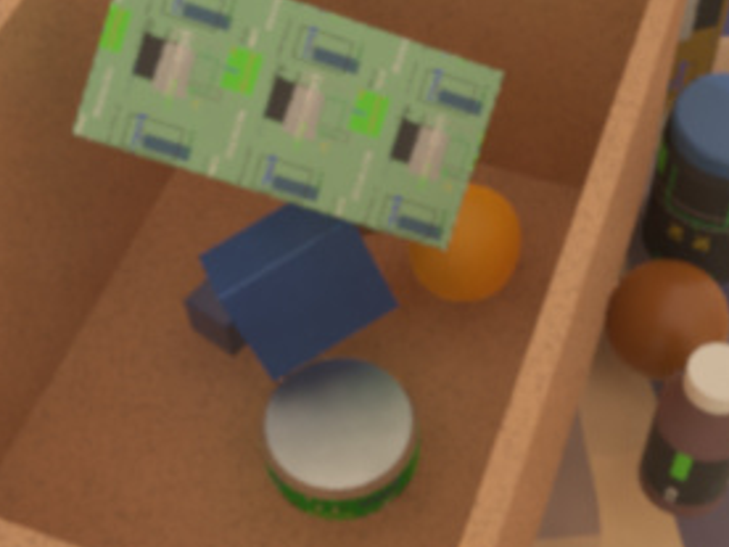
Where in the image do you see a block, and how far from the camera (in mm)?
(297,284), 615 mm

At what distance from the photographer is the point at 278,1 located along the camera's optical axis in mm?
559

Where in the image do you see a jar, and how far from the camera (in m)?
(722, 173), 0.642 m

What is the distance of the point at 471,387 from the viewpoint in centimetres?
69.2

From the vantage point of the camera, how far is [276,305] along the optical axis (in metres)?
0.62

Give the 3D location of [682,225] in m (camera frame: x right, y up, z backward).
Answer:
(0.179, 0.027, -0.686)

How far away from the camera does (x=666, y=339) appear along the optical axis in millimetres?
643

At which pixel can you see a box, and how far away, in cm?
[286,99], 56.5 cm

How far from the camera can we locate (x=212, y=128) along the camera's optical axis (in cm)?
56.2

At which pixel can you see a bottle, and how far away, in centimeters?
(698, 432), 57.7 centimeters

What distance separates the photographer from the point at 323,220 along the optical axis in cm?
61.5

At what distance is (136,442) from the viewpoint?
68.2 centimetres

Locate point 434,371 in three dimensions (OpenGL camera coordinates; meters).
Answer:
(0.040, -0.056, -0.699)

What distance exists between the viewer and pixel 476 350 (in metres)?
0.70
